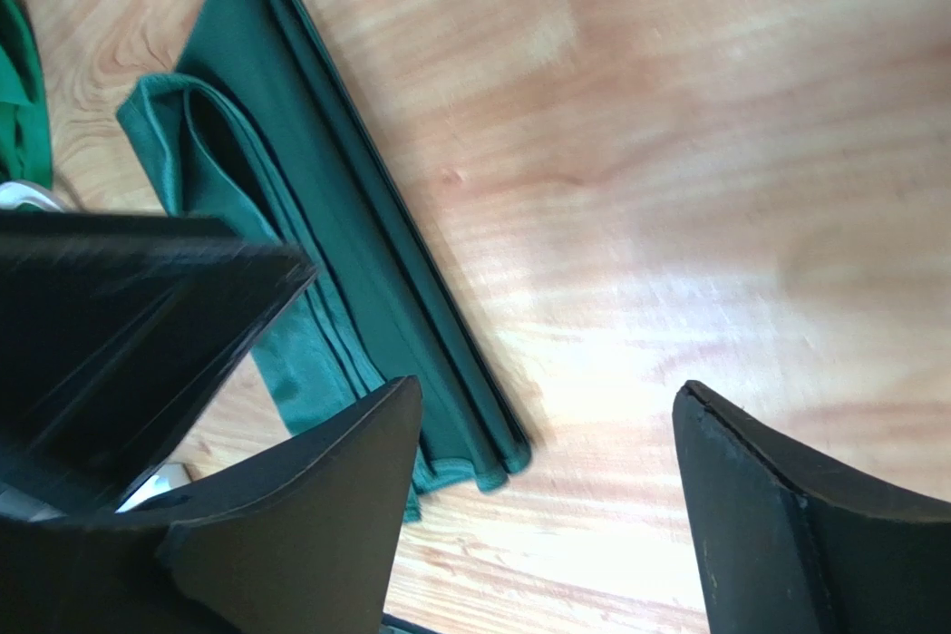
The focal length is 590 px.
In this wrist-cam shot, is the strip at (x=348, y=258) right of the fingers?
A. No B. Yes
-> A
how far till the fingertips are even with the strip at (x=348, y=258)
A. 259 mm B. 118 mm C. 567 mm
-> B
